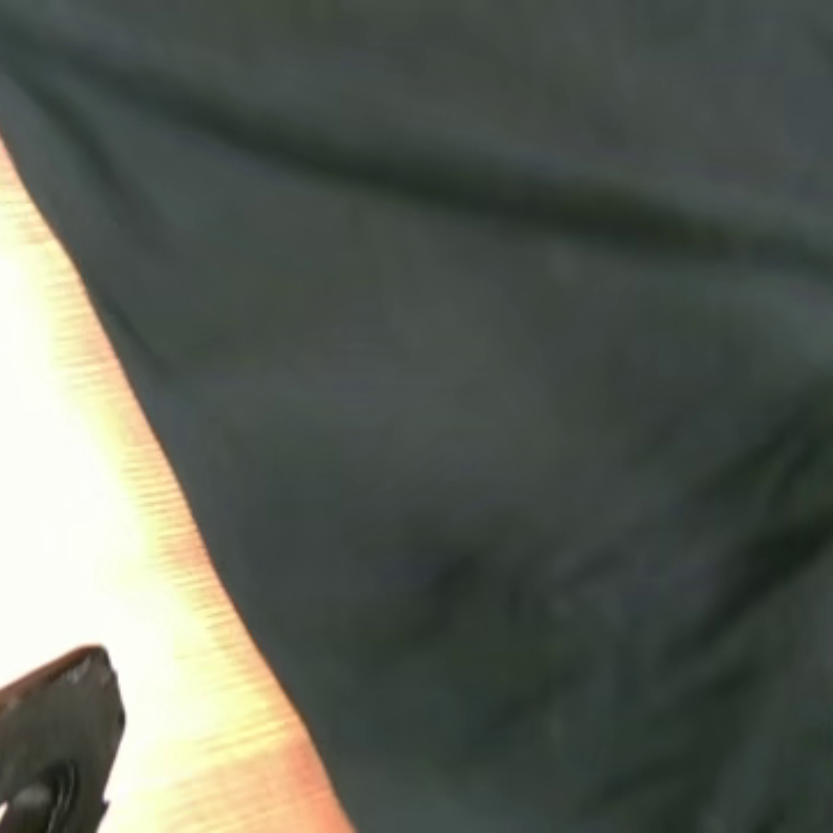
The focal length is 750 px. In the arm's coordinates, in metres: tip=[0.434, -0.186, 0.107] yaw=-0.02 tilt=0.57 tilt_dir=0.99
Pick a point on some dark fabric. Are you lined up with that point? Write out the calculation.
Dark fabric: pixel (665, 322)
Where the gripper would land: (346, 549)
Offset right in the picture ~ 0.100 m
Offset up in the picture ~ 0.068 m
Picture right, in the arm's axes = (cos(yaw), sin(yaw)) = (cos(-0.02), sin(-0.02)) = (1.000, -0.020)
Picture up, in the arm's axes = (-sin(yaw), cos(yaw)) = (0.020, 1.000)
Move = offset right * picture right + offset up * picture up = 0.100 * (1.000, -0.020) + 0.068 * (0.020, 1.000) = (0.101, 0.066) m
Target = tip + move = (0.434, -0.186) + (0.101, 0.066) = (0.535, -0.120) m
Distance to move = sqrt(0.101**2 + 0.066**2) = 0.121 m
Lined up (within 0.02 m)? 0.121 >= 0.02, so no
